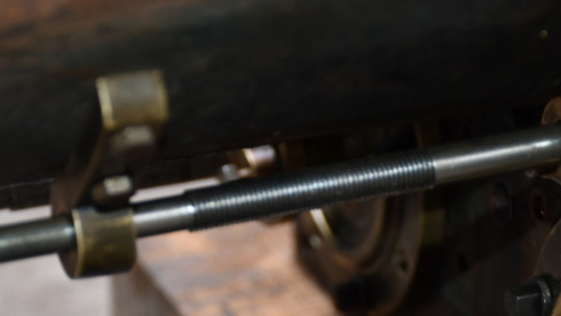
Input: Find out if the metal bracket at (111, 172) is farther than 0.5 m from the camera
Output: No.
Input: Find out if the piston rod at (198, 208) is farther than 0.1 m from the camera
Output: Yes.
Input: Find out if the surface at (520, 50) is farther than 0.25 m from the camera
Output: Yes.
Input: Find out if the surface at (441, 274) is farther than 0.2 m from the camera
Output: Yes.
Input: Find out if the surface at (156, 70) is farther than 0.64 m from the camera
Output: No.
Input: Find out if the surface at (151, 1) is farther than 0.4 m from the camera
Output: No.
